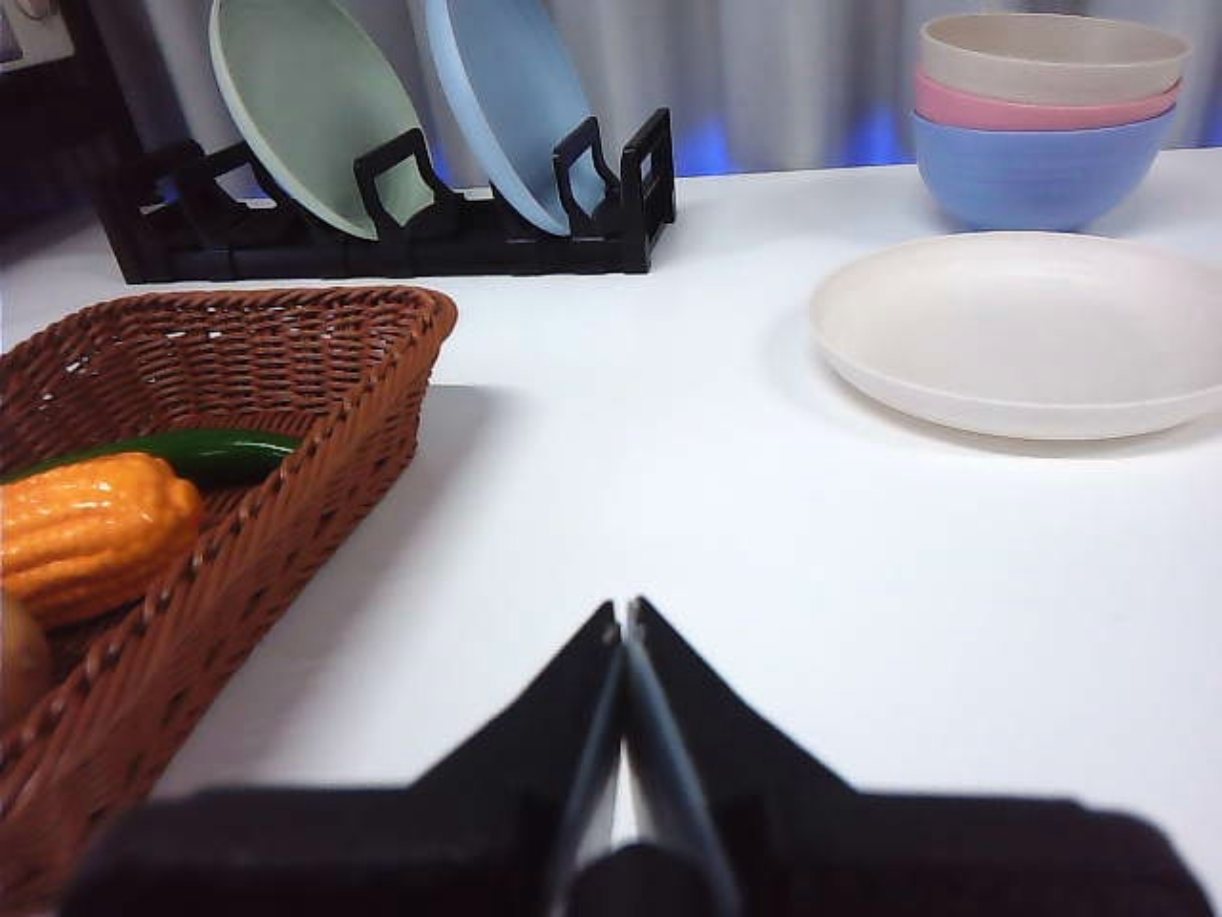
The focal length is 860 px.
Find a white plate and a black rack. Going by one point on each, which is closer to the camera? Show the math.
White plate: pixel (1033, 335), depth ≈ 42.3 cm
Black rack: pixel (201, 234), depth ≈ 63.5 cm
Comparison: 42.3 < 63.5
Closer: white plate
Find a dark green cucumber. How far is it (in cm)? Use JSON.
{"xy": [214, 457], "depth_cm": 34.5}
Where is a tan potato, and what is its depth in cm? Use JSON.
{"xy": [23, 644], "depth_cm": 23.9}
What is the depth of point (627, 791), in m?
0.23
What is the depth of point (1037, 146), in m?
0.47
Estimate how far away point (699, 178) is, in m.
0.75
